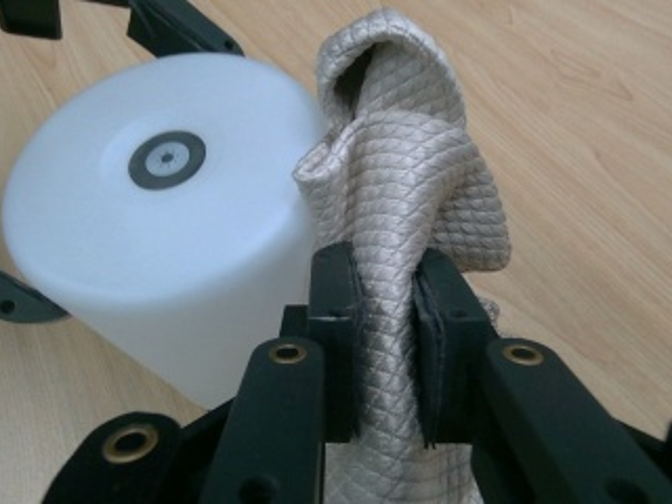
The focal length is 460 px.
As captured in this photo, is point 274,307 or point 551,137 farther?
point 551,137

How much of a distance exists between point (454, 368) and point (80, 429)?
18.8 centimetres

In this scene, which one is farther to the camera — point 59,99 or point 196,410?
point 59,99

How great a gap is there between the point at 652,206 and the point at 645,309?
6.0 cm

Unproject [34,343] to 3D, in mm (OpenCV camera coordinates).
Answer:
(-147, 45, 222)

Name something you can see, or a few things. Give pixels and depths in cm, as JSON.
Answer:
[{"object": "cloth", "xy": [408, 179], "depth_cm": 9.1}, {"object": "cylinder", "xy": [154, 242], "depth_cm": 10.0}]

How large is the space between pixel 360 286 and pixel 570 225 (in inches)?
7.16

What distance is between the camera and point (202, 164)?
111 mm

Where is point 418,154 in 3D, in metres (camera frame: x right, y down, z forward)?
(0.016, -0.019, 0.091)

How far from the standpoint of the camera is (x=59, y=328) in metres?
0.23

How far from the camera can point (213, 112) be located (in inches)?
4.73

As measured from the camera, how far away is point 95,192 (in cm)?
10.9

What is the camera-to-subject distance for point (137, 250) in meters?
0.10

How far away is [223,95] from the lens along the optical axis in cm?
12.3

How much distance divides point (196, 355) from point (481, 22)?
31.3 cm

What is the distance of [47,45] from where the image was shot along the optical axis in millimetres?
354

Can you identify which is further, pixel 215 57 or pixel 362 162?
pixel 215 57

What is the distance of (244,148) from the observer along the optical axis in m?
0.11
